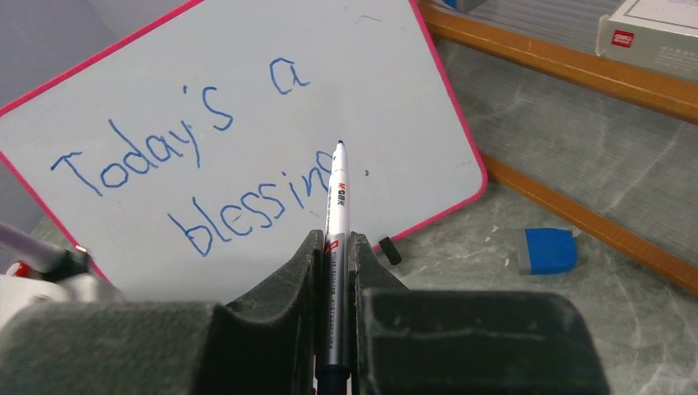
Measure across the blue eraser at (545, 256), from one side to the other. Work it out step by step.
Real span ~ 4.5 cm
Opposite edges: (544, 228), (547, 273)
Apparent span = sqrt((547 - 544)**2 + (273 - 228)**2) = 45 px
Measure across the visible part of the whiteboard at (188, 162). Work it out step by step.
Real span ~ 42.0 cm
Opposite edges: (51, 218), (438, 61)
Apparent span = sqrt((438 - 51)**2 + (218 - 61)**2) = 418 px
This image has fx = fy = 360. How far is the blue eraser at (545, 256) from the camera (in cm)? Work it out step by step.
Depth = focal length * real span / apparent span = 360 * 4.5 / 45 = 36.0 cm
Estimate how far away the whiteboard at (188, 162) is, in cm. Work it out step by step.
Depth = focal length * real span / apparent span = 360 * 42.0 / 418 = 36.2 cm
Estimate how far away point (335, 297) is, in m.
0.115
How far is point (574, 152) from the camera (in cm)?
40.9
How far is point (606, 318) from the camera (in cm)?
31.7
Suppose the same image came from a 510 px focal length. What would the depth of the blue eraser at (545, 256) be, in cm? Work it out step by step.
Depth = focal length * real span / apparent span = 510 * 4.5 / 45 = 51.0 cm
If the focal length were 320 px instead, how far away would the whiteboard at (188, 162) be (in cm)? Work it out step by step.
Depth = focal length * real span / apparent span = 320 * 42.0 / 418 = 32.2 cm
